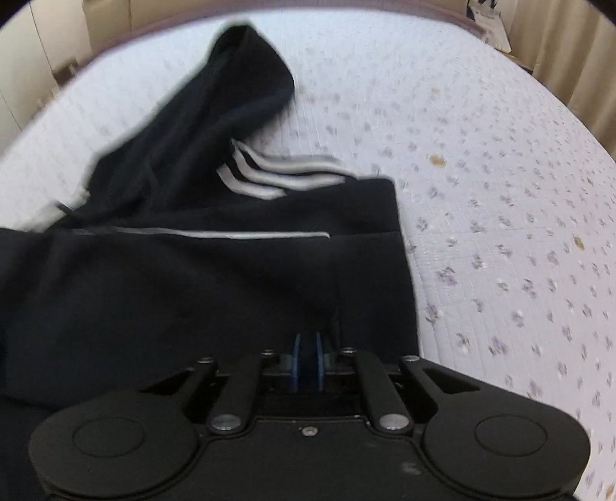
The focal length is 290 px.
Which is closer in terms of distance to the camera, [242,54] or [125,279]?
[125,279]

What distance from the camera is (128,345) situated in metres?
0.15

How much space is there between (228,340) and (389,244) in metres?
0.12

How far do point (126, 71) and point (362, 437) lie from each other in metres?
0.96

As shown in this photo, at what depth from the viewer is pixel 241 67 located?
0.31 metres

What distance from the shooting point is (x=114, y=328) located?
0.15 m

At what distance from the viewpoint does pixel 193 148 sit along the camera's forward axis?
0.24 metres

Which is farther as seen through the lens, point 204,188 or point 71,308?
point 204,188

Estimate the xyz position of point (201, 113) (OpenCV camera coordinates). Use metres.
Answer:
(-0.138, -0.191, 0.293)

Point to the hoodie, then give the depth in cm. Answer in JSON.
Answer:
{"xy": [192, 289], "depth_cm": 16.6}

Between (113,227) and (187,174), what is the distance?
87 mm

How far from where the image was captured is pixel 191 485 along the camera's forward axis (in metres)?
0.04

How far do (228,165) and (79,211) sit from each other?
180mm

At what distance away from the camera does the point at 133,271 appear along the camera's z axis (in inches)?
7.06

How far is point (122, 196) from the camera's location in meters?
0.24

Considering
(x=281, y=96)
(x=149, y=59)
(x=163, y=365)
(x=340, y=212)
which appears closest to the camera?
(x=163, y=365)

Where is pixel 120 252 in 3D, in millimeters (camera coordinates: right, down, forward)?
(-161, -14, 198)

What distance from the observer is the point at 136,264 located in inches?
7.12
